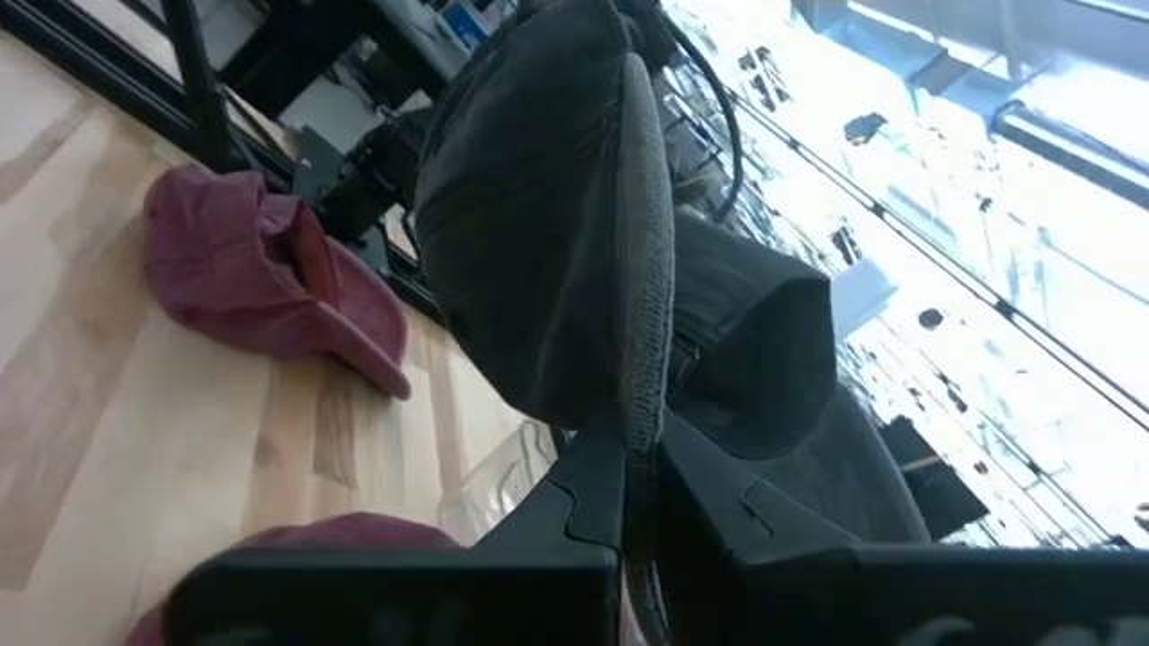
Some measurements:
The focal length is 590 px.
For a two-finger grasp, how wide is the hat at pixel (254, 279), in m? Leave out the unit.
0.232
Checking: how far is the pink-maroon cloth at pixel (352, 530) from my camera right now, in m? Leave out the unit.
0.337
